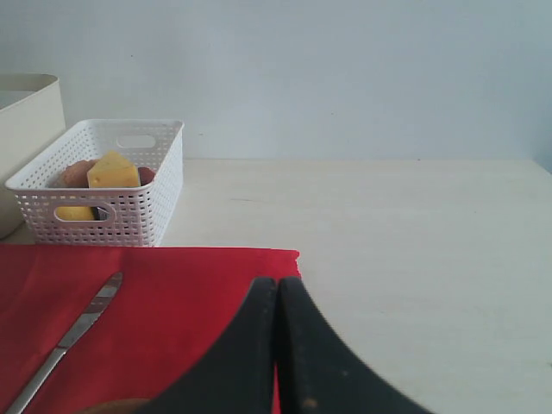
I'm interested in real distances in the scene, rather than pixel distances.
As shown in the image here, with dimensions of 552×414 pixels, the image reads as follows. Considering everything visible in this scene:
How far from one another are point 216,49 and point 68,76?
9.05 inches

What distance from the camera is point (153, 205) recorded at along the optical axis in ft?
1.481

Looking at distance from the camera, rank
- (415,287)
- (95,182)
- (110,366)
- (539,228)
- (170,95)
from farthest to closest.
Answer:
(170,95) → (539,228) → (95,182) → (415,287) → (110,366)

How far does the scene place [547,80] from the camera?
2.086 ft

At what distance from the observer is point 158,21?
0.601m

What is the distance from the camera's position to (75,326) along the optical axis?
0.371 m

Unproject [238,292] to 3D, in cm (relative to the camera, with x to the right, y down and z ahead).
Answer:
(-3.4, 9.7, 40.3)

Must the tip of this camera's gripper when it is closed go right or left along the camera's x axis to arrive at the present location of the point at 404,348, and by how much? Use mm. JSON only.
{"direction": "right", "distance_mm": 110}

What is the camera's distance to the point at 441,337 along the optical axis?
1.235 ft

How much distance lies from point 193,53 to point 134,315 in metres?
0.394

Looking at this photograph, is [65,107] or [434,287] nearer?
[434,287]

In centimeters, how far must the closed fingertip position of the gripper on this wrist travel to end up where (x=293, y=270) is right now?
30.9

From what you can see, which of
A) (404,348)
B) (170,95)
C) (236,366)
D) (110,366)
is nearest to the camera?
(236,366)

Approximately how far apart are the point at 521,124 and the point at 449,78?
0.147 metres

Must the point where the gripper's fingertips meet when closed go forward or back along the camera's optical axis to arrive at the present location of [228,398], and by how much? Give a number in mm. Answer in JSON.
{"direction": "back", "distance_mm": 57}

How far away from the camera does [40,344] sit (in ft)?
1.161

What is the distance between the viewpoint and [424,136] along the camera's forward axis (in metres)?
0.687

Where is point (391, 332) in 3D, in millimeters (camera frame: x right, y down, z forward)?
(104, 127, 381)

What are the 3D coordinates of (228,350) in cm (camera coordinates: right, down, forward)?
(-0.9, 3.0, 7.9)

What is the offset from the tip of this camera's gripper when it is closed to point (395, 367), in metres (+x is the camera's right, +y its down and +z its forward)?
(0.097, 0.111, 0.228)

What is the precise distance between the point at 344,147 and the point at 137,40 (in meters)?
0.354

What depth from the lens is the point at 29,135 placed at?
0.504 m

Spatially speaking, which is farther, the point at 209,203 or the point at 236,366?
the point at 209,203

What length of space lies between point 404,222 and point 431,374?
227mm

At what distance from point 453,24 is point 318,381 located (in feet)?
2.087

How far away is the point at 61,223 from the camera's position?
443 millimetres

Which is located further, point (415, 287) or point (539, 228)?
point (539, 228)
